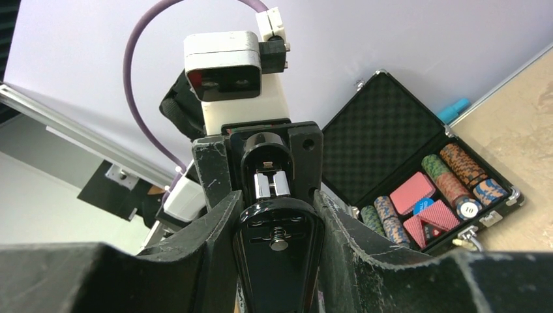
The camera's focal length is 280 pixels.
Seen from the camera, the spot at x=319, y=92 lies at a depth of 28 in.
The z-distance from the camera to the spot at x=7, y=192 is 96 in.
Measured from the camera, the spot at x=130, y=220 is 48 in away.
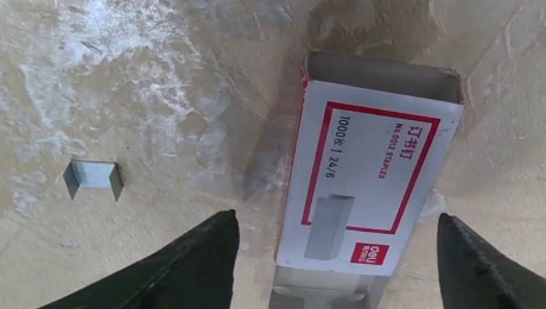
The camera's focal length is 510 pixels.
Seen from the camera, the spot at x=454, y=264 lies at a depth of 5 in.
The z-distance from the camera to the spot at x=7, y=269 is 8 in.
Measured from the camera, the spot at x=4, y=189 is 7 in away.
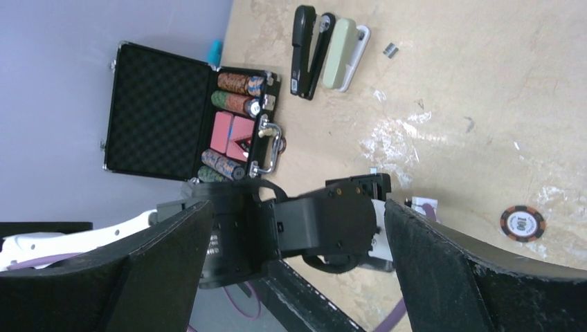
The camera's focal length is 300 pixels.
Seen from the camera, the spot at x=42, y=228 lies at a depth of 13 in.
The z-distance from the camera to the spot at x=48, y=244 is 11 in.
Measured from the camera, the spot at x=250, y=294 is 26 in away.
